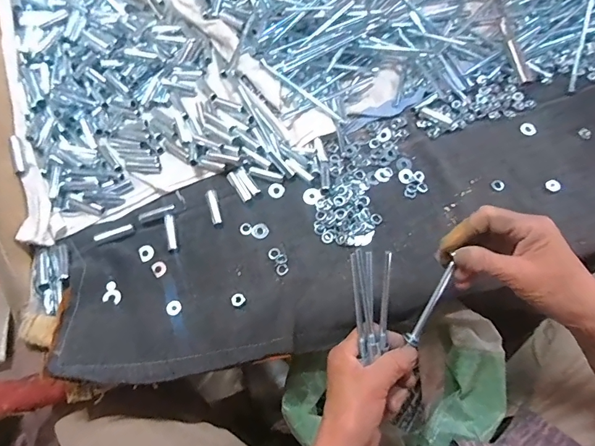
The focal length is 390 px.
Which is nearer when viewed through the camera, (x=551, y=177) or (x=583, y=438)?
(x=583, y=438)

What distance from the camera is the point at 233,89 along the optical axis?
54.2cm

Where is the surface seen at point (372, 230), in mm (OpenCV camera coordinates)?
(88, 9, 461)

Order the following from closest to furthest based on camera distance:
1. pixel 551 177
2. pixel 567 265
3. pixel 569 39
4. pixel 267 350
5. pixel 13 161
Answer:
pixel 567 265 → pixel 267 350 → pixel 13 161 → pixel 551 177 → pixel 569 39

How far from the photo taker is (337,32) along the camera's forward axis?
54.5 cm

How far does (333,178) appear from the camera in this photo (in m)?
0.485

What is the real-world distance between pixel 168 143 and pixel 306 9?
0.898 feet

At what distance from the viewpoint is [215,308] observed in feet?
1.376

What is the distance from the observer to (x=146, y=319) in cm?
41.8

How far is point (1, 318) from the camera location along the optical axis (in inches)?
16.51

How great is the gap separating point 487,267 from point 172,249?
0.328m

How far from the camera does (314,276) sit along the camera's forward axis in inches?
17.21

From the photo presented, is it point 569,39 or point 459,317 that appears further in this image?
point 569,39

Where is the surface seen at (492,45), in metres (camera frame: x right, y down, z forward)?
(0.277, -0.253, 0.564)

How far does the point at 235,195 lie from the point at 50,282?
0.227m

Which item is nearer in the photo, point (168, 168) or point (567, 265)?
point (567, 265)

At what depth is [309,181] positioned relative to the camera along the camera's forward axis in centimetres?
48.1

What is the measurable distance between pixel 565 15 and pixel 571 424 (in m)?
0.546

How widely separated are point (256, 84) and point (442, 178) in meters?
0.272

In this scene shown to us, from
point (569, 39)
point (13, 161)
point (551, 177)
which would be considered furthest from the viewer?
point (569, 39)

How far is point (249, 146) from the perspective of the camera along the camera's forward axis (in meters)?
0.488

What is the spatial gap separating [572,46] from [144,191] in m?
0.619

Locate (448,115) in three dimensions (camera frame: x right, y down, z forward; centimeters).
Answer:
(19.9, -14.3, 52.3)
